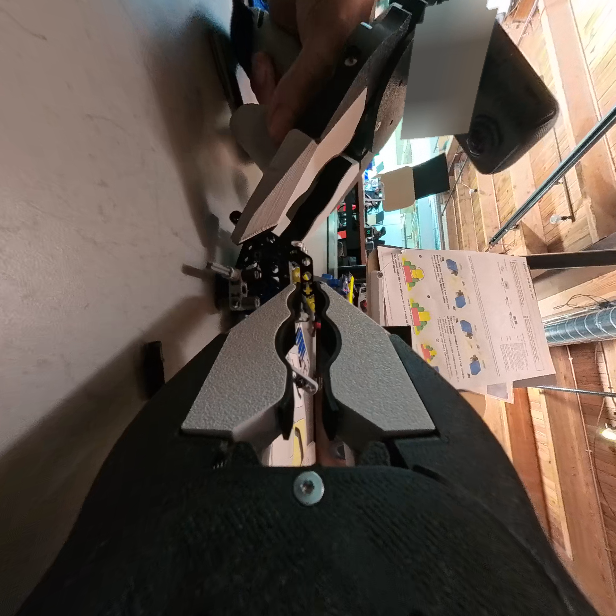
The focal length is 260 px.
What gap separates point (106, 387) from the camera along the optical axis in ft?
0.282

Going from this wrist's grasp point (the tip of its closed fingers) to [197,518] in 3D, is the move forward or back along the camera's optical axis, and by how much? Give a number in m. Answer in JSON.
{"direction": "back", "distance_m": 0.107}

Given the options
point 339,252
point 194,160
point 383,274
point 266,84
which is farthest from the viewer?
point 339,252

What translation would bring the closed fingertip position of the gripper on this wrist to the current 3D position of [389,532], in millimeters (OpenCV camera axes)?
(14, 53, -109)

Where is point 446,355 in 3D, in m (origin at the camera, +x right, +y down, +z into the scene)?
(0.263, 0.089, 0.491)

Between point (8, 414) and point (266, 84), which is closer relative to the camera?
point (8, 414)

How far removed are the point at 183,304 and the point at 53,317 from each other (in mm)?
52

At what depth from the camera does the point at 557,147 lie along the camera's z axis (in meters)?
3.697

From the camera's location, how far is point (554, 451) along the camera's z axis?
3.389m

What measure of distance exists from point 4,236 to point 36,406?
0.143ft

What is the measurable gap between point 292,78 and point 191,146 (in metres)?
0.062

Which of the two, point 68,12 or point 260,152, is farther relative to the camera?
point 260,152

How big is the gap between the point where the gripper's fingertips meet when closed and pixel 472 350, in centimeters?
49.1

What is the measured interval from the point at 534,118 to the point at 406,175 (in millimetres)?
2122

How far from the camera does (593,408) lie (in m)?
3.155

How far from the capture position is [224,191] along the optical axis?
16.2cm

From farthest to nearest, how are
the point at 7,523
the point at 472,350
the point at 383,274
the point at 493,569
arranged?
the point at 472,350, the point at 383,274, the point at 7,523, the point at 493,569

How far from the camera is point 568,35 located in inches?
128.46

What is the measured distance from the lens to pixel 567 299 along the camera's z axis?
109.28 inches

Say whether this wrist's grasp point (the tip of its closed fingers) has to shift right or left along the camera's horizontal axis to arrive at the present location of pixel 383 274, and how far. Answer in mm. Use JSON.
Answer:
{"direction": "right", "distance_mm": 140}

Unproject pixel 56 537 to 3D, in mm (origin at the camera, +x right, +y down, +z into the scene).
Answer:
(-69, 63, 71)

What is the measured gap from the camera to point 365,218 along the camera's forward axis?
8.030 feet

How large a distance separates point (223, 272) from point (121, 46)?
3.64 inches

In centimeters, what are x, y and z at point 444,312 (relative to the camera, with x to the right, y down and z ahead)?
(27.2, 0.9, 51.4)

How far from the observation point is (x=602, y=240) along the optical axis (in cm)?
182.9

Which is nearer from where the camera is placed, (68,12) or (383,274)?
(68,12)

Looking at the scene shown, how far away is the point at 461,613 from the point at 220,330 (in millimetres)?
141
